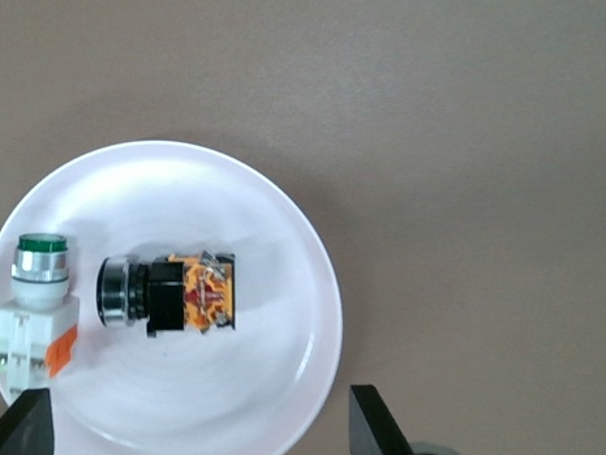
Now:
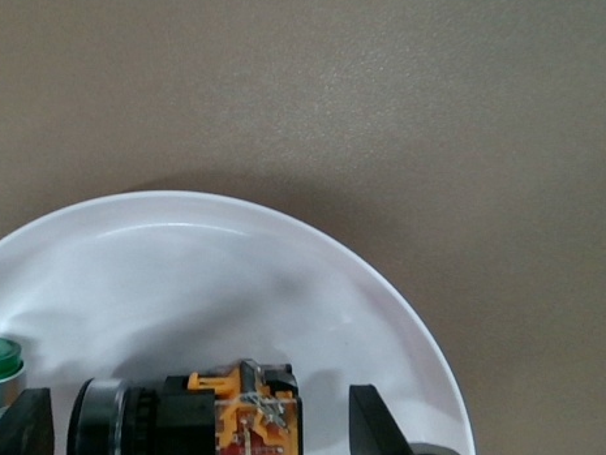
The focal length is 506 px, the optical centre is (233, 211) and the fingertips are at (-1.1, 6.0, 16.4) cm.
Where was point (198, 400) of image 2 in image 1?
[173, 270]
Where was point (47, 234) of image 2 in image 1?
[82, 168]
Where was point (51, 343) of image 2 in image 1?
[84, 238]
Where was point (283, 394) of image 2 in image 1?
[225, 263]
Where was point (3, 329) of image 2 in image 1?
[54, 228]
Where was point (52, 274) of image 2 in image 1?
[85, 195]
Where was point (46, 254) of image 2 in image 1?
[81, 182]
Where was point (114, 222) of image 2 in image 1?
[124, 161]
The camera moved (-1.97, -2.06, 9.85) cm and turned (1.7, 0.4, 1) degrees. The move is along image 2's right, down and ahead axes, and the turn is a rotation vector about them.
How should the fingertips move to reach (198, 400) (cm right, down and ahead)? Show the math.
Same point in image 1: (173, 270)
Lens distortion: small
Without the rotation = (173, 270) rotated by (-1.7, -0.4, -1) degrees = (170, 286)
Shift in y = 286 − 400 = -114 px
Pixels from centre = 286 − 211 = 75 px
Depth = (focal length × move down − pixels from centre × move ahead) ÷ shift = (506 × (-2.06) − 75 × 9.85) ÷ (-114) = (-1042.36 − 738.75) ÷ (-114) = -1781.11 ÷ (-114) = 15.6 cm
Right of the camera = (x − centre x) × depth ÷ focal length = (198 − 233) × 15.6 ÷ 506 = -1.1 cm
Down from the camera = (y − centre y) × depth ÷ focal length = (400 − 211) × 15.6 ÷ 506 = 5.8 cm
Offset = (right, down, depth) − fingertips = (-1.1, 5.8, 15.6) − (-1.1, 6.0, 16.4) = (0.0, -0.2, -0.8) cm
Between the fingers? yes
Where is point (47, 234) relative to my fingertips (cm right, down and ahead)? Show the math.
Same point in image 1: (82, 168)
Lens distortion: small
Without the rotation = (82, 168) rotated by (-1.7, -0.4, -1) degrees = (78, 186)
Shift in y = 186 − 234 = -48 px
Pixels from centre = 186 − 211 = -25 px
Depth = (focal length × move down − pixels from centre × move ahead) ÷ shift = (506 × (-2.06) − (-25) × 9.85) ÷ (-48) = (-1042.36 − (-246.25)) ÷ (-48) = -796.11 ÷ (-48) = 16.6 cm
Right of the camera = (x − centre x) × depth ÷ focal length = (47 − 233) × 16.6 ÷ 506 = -6.1 cm
Down from the camera = (y − centre y) × depth ÷ focal length = (234 − 211) × 16.6 ÷ 506 = 0.8 cm
Offset = (right, down, depth) − fingertips = (-6.1, 0.8, 16.6) − (-1.1, 6.0, 16.4) = (-5.0, -5.2, 0.2) cm
Between the fingers? no
